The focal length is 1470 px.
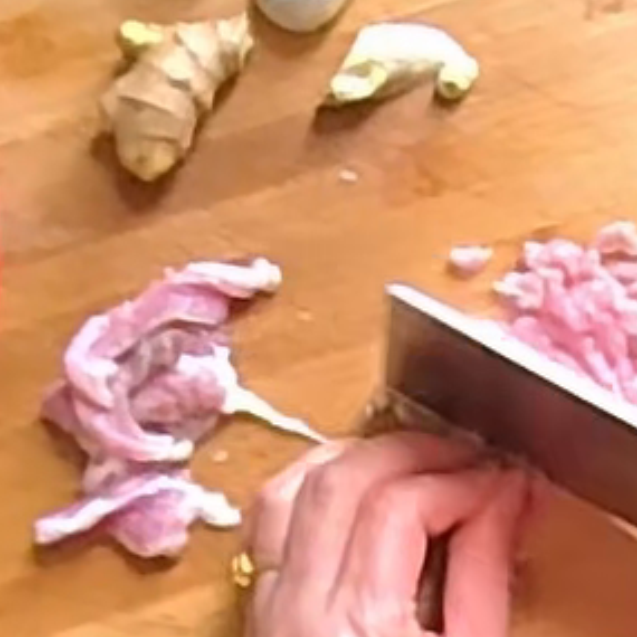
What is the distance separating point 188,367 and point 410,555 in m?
0.095

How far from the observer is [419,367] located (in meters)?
0.443

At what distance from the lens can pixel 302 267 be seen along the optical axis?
1.481 ft

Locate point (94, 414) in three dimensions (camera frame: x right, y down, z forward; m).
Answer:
(-0.066, 0.028, 0.435)

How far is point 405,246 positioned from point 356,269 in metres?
0.016

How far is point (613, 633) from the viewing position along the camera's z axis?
17.52 inches

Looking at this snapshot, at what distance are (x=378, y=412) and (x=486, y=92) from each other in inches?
4.03

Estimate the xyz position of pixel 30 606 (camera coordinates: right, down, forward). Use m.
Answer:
(-0.089, 0.089, 0.453)

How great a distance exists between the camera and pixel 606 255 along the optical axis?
17.28 inches

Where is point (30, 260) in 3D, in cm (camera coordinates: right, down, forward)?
(-9.0, -1.8, 46.0)

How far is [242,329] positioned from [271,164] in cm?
5.2

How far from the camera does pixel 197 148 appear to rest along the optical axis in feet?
1.485

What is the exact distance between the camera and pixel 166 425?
0.443m

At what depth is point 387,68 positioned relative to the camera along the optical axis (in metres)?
0.444

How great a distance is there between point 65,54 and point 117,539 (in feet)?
0.499

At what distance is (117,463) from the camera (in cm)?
44.2

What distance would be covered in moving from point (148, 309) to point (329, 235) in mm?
60

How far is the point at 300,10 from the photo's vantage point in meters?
0.444
